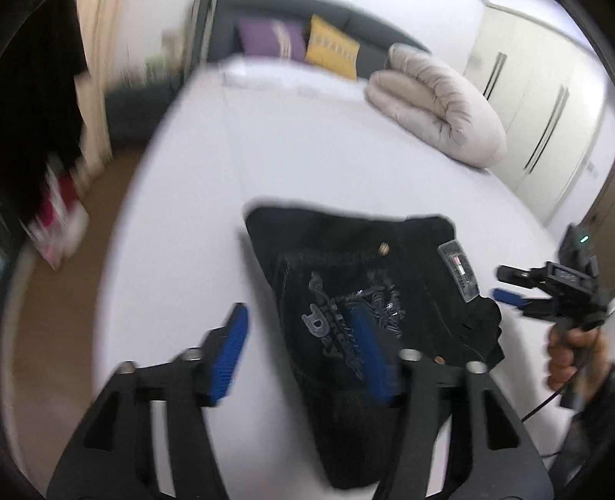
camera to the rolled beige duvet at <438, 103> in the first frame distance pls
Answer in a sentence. Its depth is about 0.795 meters.
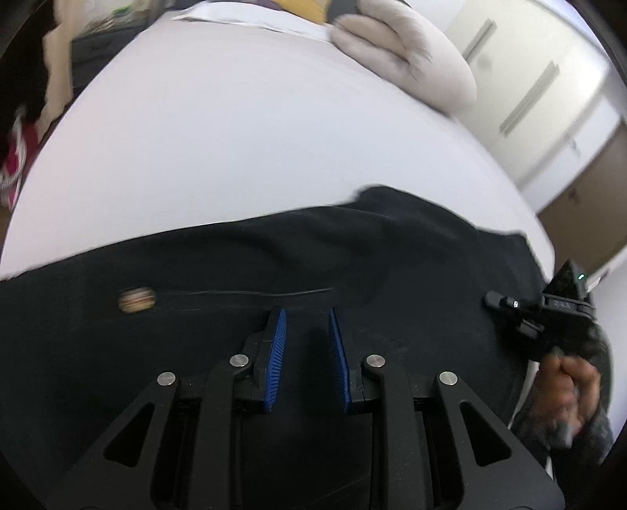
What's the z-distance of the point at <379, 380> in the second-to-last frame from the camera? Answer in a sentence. Its depth is about 0.071 meters.
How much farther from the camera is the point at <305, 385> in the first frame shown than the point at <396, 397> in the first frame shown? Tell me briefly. Estimated 0.107 meters.
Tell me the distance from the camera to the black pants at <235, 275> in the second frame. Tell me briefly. Approximately 0.123 meters.
